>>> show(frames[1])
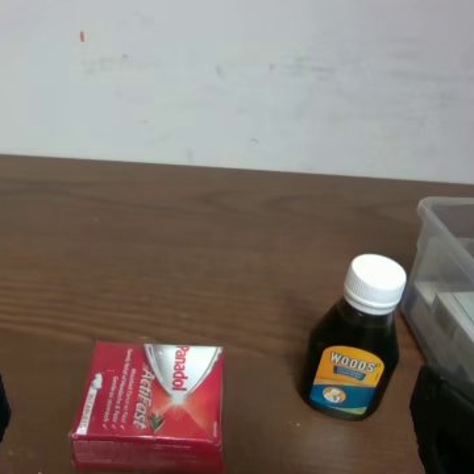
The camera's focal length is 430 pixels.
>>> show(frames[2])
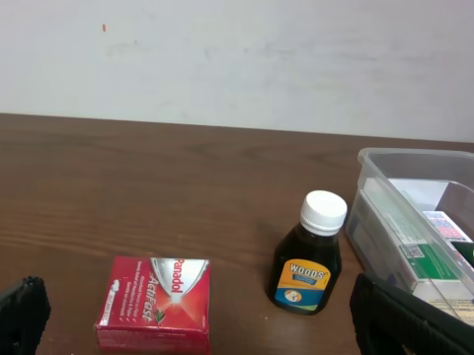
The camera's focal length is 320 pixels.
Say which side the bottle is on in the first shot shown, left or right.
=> right
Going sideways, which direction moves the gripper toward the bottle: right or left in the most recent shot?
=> right
